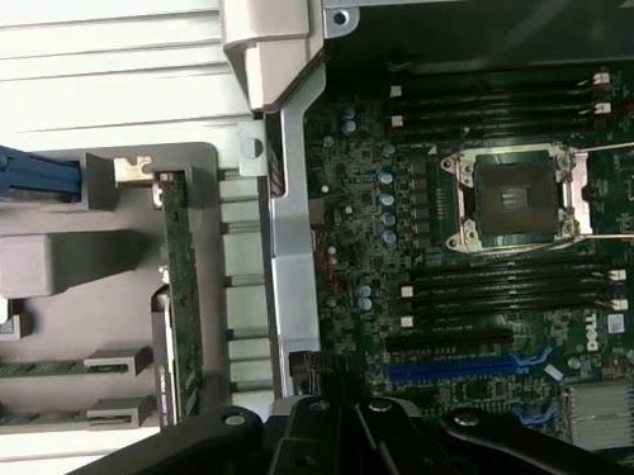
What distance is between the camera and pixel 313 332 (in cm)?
20.5

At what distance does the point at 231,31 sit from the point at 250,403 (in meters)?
0.272

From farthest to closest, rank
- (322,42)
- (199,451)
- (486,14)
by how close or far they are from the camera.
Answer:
(486,14), (322,42), (199,451)

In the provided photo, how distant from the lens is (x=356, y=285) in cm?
35.5

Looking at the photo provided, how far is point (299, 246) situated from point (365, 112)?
0.175 metres

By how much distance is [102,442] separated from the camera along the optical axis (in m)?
0.373

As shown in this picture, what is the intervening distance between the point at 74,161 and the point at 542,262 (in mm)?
327

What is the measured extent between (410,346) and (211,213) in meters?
0.172

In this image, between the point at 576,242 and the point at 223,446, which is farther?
the point at 576,242

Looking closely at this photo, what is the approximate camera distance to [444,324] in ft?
1.175

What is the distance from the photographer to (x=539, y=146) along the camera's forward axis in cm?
35.3

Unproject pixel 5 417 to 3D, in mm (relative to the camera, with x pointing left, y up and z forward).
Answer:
(226, -131, 359)

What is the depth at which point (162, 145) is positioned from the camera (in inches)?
14.20

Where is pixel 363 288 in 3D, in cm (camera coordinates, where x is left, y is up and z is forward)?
(-3.2, -3.5, 34.7)

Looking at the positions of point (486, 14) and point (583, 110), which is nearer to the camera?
point (486, 14)

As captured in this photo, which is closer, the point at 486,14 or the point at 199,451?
the point at 199,451

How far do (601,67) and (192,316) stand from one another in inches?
13.19

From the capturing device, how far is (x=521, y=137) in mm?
353

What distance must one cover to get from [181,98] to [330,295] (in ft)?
0.597

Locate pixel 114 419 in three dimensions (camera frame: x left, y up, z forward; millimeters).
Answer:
(141, -127, 348)

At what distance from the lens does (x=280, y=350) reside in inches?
8.11

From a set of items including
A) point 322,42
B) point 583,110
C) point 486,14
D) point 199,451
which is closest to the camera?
point 199,451

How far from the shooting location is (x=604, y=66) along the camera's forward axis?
35.2 centimetres
